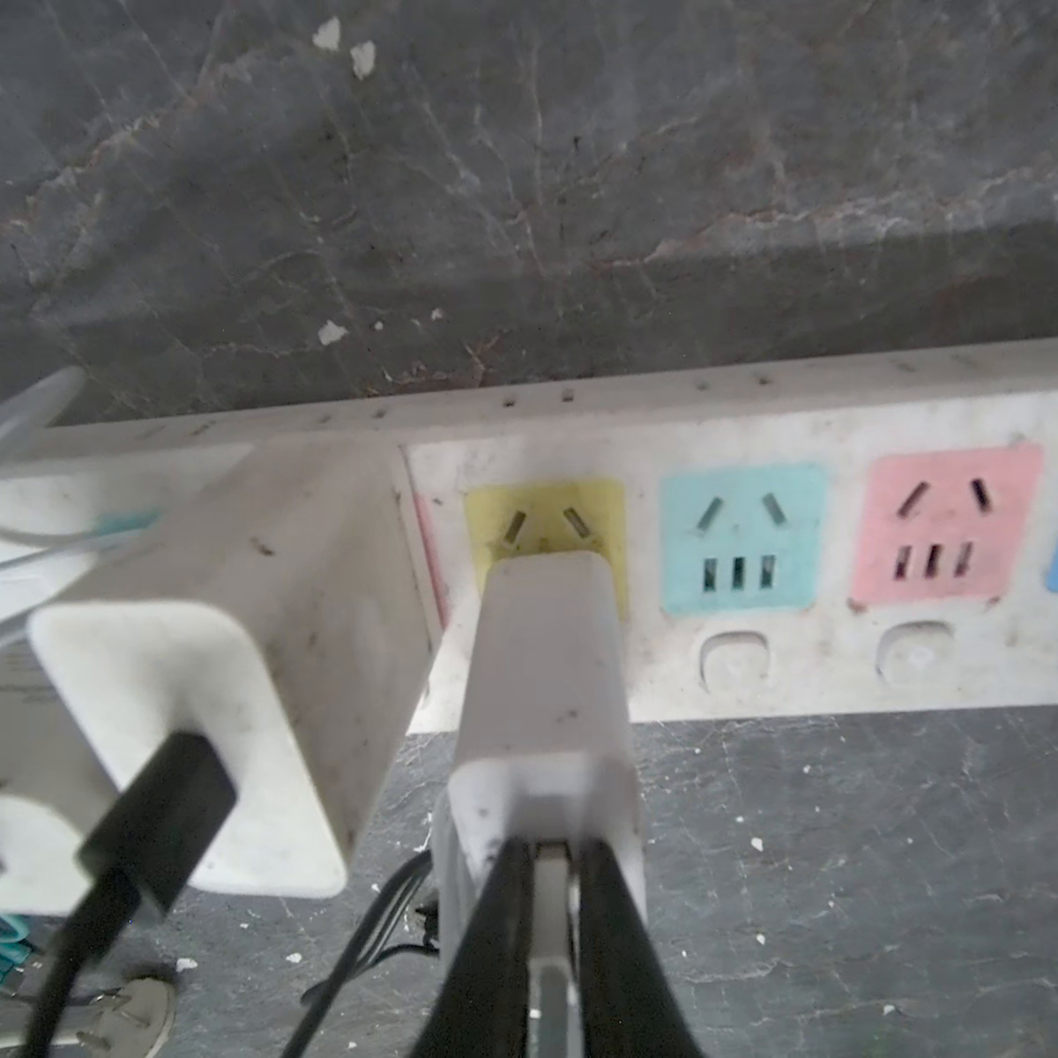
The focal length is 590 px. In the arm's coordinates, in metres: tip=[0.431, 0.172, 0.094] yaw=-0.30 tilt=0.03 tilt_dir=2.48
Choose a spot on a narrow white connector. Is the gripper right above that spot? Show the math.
Narrow white connector: pixel (545, 924)
Going straight down, the gripper lands at: (565, 868)
Gap right in the image ≈ -0.002 m
Gap up in the image ≈ 0.010 m (measured in the arm's xy plane; from this camera angle, the point appears below the landing spot)
Image right, in the arm's axes = (cos(yaw), sin(yaw)) = (cos(-0.30), sin(-0.30)) = (0.955, -0.296)
Image up, in the arm's axes = (-sin(yaw), cos(yaw)) = (0.296, 0.955)
Move = gap right * image right + gap up * image up = -0.002 * (0.955, -0.296) + 0.010 * (0.296, 0.955) = (0.001, 0.010) m
New position = tip + move = (0.431, 0.172) + (0.001, 0.010) = (0.432, 0.182) m
Length of the move = sqrt(0.001^2 + 0.010^2) = 0.010 m
Lined up (within 0.02 m)? 0.010 < 0.02, so yes
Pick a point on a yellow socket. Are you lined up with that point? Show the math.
Yellow socket: pixel (602, 512)
Going straight down, the gripper lands at: (565, 868)
Gap right in the image ≈ 0.007 m
Gap up in the image ≈ 0.036 m
Image right, in the arm's axes = (cos(yaw), sin(yaw)) = (cos(-0.30), sin(-0.30)) = (0.955, -0.296)
Image up, in the arm's axes = (-sin(yaw), cos(yaw)) = (0.296, 0.955)
Move = gap right * image right + gap up * image up = 0.007 * (0.955, -0.296) + 0.036 * (0.296, 0.955) = (0.017, 0.032) m
New position = tip + move = (0.431, 0.172) + (0.017, 0.032) = (0.448, 0.204) m
Length of the move = sqrt(0.017^2 + 0.032^2) = 0.036 m
Lined up (within 0.02 m)? 0.036 >= 0.02, so no
